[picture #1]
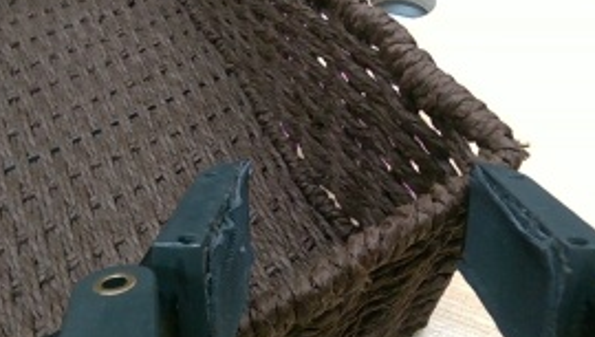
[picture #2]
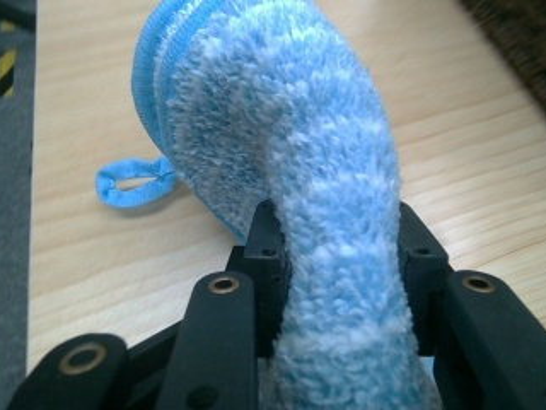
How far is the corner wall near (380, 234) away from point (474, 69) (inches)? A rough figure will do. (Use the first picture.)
approx 9 in
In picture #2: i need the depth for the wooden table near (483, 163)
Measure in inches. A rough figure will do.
The camera is 7 in from the wooden table near (483, 163).
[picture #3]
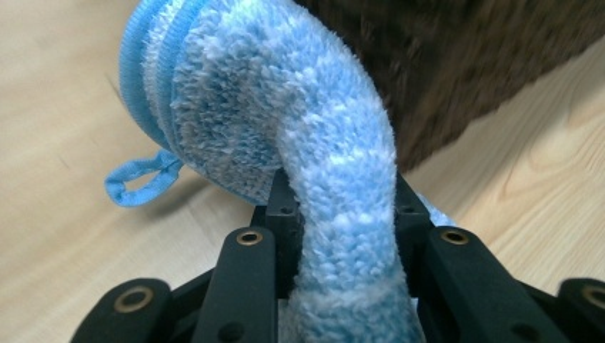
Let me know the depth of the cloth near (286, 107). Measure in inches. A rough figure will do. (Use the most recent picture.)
Its depth is about 3 in.
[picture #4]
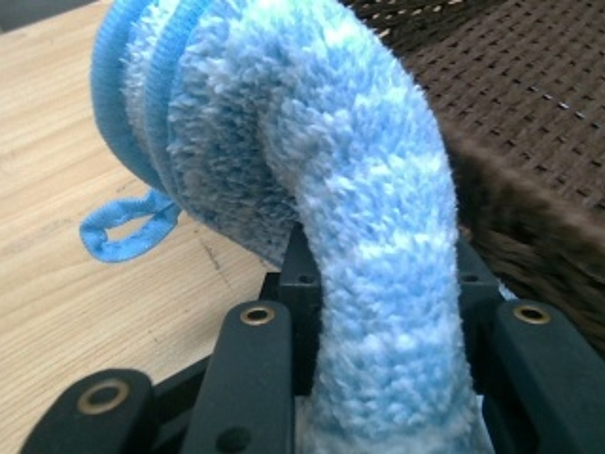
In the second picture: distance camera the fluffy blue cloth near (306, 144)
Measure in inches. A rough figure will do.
Its depth is about 3 in.
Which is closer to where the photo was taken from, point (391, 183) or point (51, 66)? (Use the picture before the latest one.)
Closer: point (391, 183)
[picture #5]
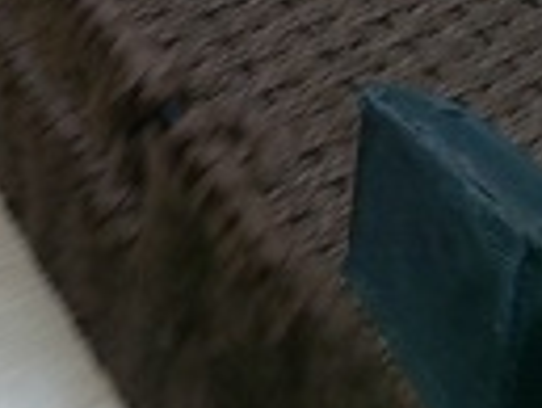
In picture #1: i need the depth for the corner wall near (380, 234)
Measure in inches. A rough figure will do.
The camera is 4 in from the corner wall near (380, 234).
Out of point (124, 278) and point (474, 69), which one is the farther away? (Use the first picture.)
Looks like point (474, 69).
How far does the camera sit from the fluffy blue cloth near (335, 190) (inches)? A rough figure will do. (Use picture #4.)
Close to 3 in.
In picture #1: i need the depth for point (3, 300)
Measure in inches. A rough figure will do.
Close to 8 in.
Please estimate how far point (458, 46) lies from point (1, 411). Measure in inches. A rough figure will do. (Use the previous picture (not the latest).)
My estimate is 14 in.
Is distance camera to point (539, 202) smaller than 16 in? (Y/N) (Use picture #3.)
Y
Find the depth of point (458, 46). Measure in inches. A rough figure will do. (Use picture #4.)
Somewhere near 12 in.
